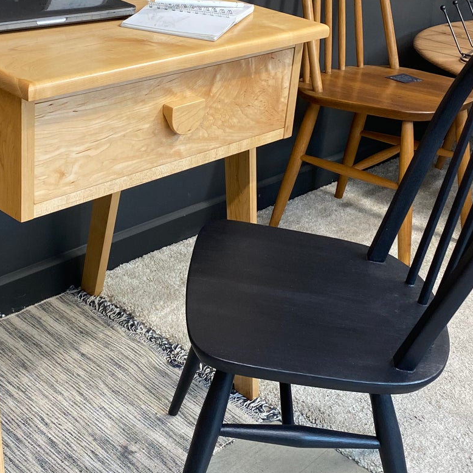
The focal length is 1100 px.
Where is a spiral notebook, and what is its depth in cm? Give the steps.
Position in the image: (189, 16)
Opposite edges: (122, 21), (251, 11)
Apparent size = √((251 - 122)² + (21 - 11)²) = 129 px
True size ≈ 18.9 cm
Depth = focal length × true size / apparent size = 1100 × 18.9 / 129 = 161.2 cm
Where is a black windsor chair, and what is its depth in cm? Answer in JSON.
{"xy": [372, 289], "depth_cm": 154.8}
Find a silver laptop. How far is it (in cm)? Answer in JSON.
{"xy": [6, 7], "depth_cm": 154.8}
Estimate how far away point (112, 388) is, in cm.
194.2
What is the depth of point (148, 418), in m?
1.872
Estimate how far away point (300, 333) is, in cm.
142.0
